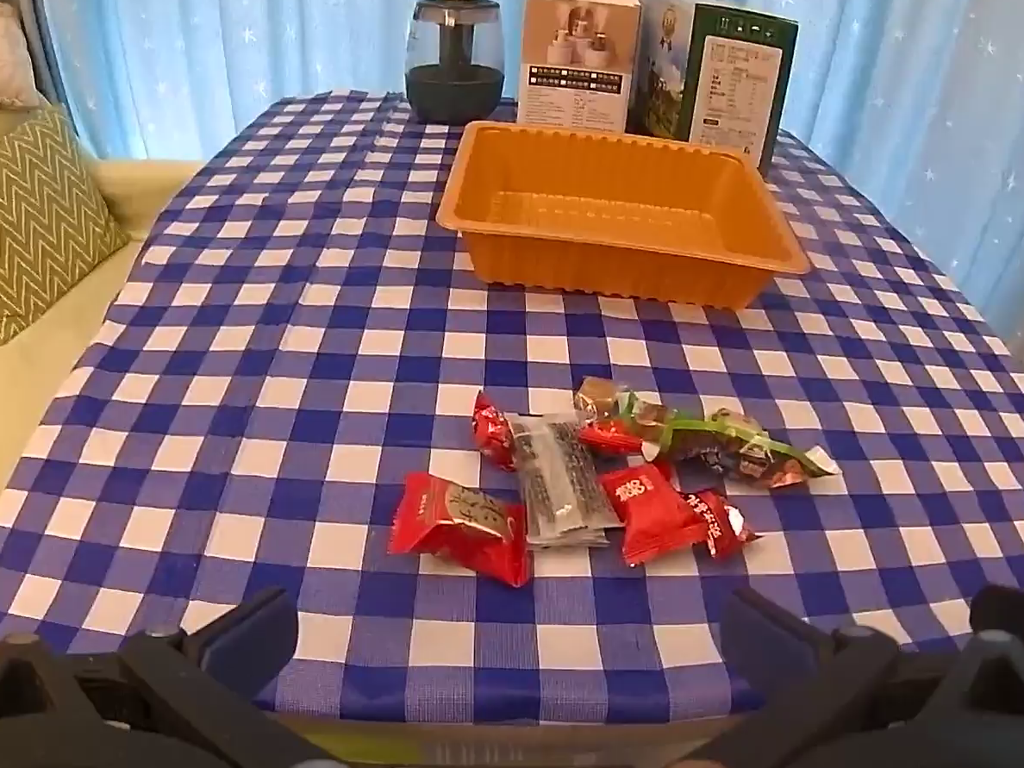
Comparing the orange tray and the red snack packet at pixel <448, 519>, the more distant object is the orange tray.
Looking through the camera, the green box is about 60 cm away.
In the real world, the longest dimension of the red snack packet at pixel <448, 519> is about 6 cm.
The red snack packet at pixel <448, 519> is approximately 4 cm in width.
